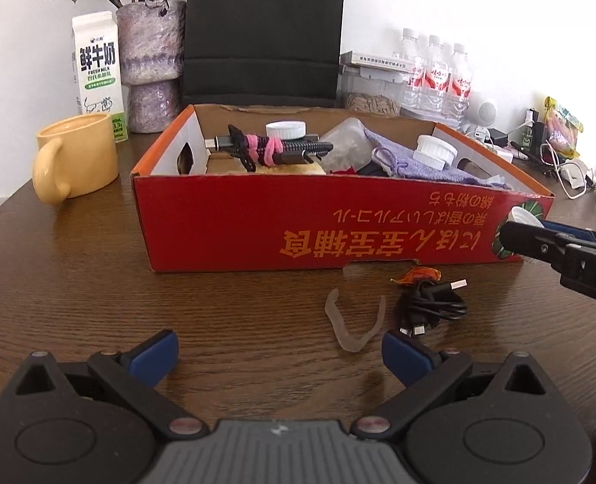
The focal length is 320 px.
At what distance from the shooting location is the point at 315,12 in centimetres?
41.4

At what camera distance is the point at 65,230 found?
23.6 centimetres

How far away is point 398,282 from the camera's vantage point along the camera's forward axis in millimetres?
210

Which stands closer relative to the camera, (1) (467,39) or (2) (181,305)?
(2) (181,305)

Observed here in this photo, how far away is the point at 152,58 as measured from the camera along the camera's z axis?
414 millimetres

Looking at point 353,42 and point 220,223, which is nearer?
point 220,223

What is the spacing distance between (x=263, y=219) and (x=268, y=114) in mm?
225

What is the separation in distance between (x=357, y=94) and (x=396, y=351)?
1.597ft

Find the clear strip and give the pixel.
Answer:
[351,342]

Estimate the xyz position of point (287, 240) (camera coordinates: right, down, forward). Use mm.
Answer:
(-6, -1, 196)

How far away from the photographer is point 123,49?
1.302ft

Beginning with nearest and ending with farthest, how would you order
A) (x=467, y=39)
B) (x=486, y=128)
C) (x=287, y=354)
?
(x=287, y=354)
(x=467, y=39)
(x=486, y=128)

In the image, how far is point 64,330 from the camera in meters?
0.149

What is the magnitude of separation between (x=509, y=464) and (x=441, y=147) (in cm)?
27.4

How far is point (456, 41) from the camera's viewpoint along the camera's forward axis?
1.780 ft

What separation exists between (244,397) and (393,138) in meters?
0.371

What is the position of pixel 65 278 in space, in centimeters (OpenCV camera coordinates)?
(-16.8, 2.5, 18.6)

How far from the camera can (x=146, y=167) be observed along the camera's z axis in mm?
175
